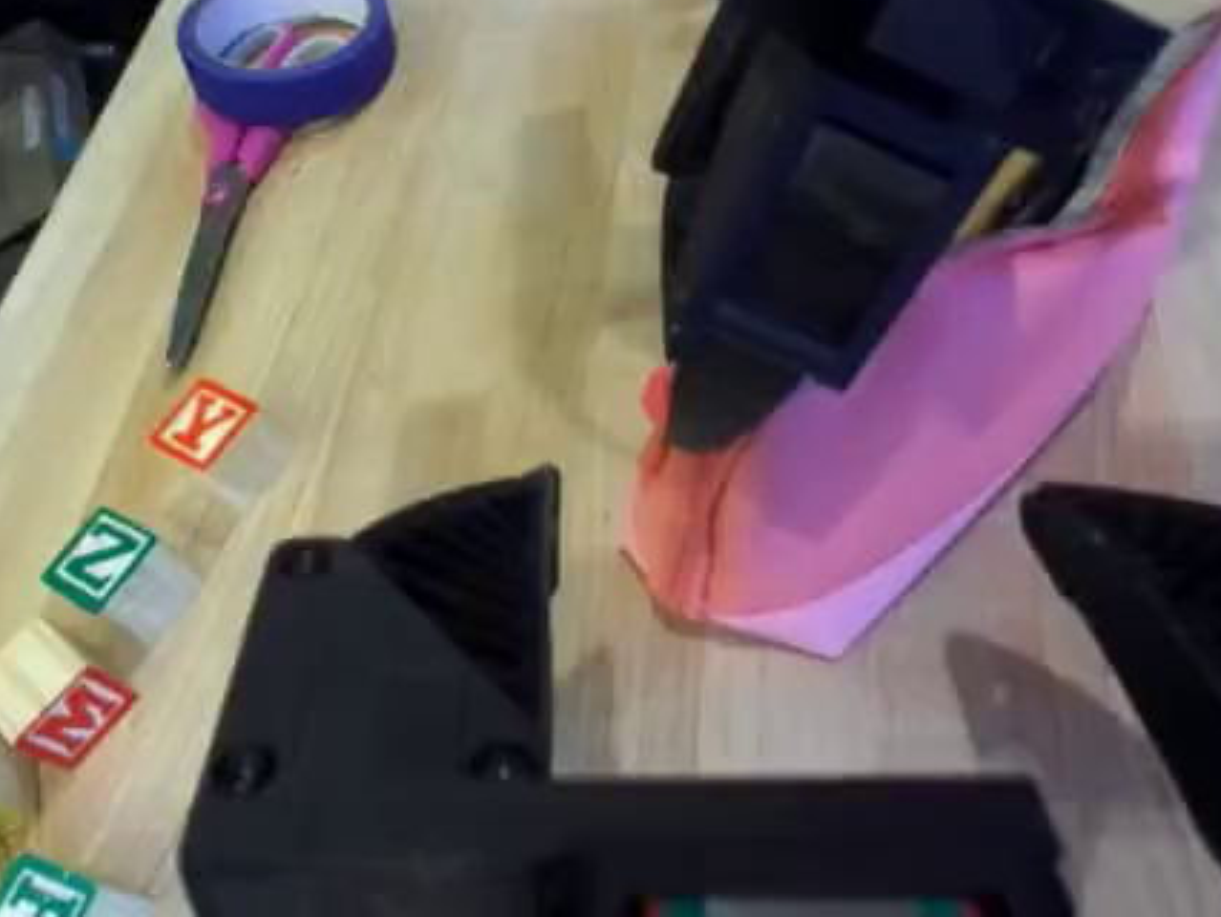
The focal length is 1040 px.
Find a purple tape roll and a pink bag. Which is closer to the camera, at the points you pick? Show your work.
Purple tape roll: at (285, 98), depth ~ 45.9 cm
Pink bag: at (792, 525), depth ~ 26.9 cm
Compare the depths: 26.9 < 45.9
Closer: pink bag
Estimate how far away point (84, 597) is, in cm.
32.4
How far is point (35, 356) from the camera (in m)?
0.435
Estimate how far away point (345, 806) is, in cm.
11.7
